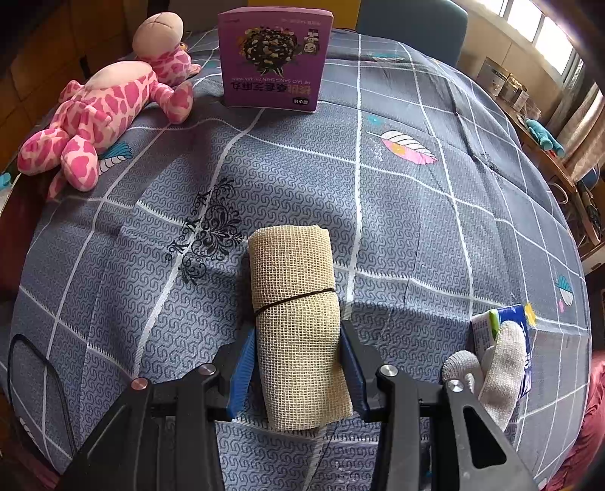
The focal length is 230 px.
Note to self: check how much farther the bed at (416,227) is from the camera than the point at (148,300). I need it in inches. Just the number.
2.0

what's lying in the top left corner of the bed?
a pink spotted stuffed giraffe

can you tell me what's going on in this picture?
a two-jawed gripper is around a rolled-up piece of beige cloth on a blue-grey quilted cover, with a soft toy, a purple box and a few other things nearby.

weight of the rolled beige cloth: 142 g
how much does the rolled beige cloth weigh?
the rolled beige cloth weighs 142 g.

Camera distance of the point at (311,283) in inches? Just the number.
4.4

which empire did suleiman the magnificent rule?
the ottoman empire

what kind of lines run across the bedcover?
white crisscrossing lines, like a big check

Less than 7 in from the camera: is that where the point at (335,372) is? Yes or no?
Yes.

